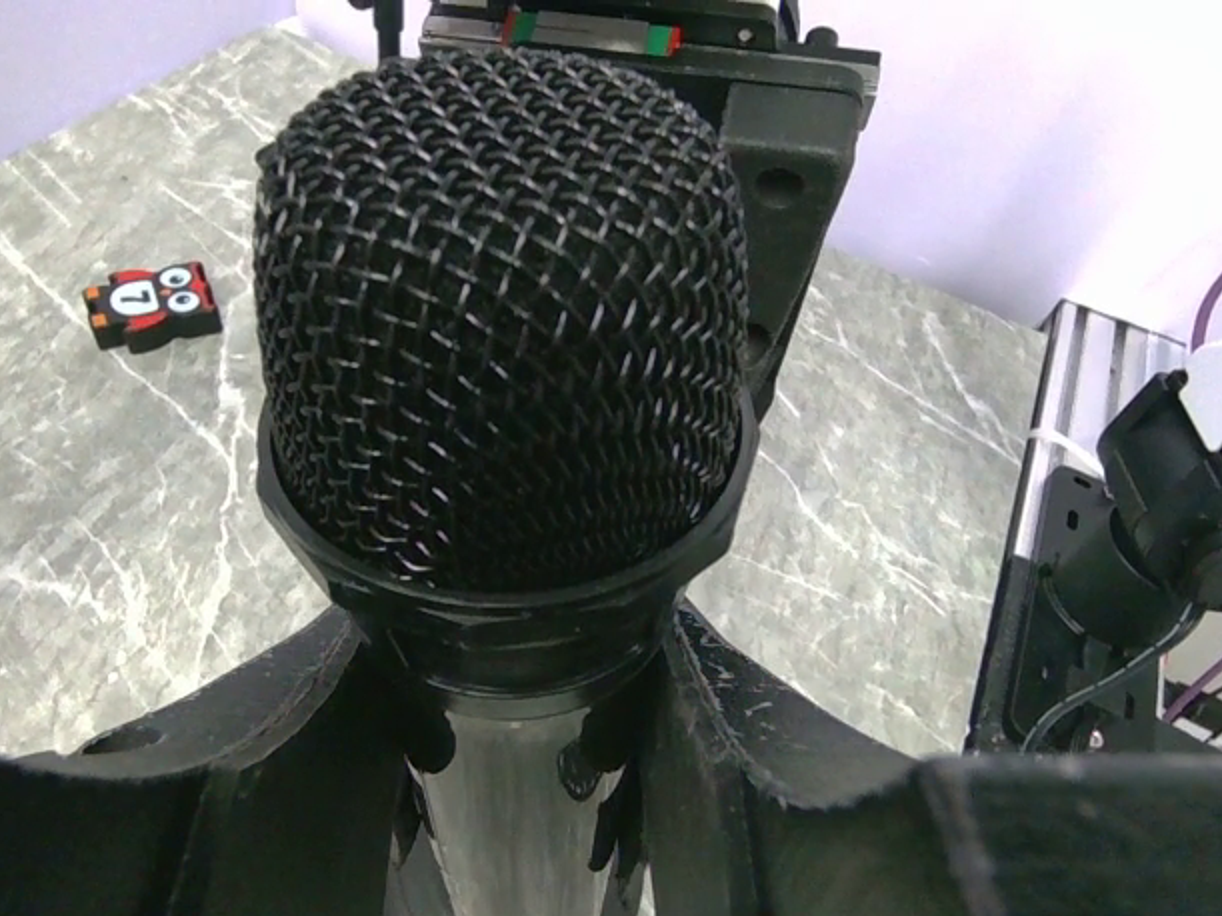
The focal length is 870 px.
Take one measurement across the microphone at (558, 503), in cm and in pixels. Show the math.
Actual span ≈ 4.8 cm
Opposite edges: (267, 510), (739, 500)
Apparent span = √((739 − 267)² + (510 − 500)²) = 472 px
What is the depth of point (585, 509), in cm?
7.9
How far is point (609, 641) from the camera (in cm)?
9.2
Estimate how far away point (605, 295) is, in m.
0.068
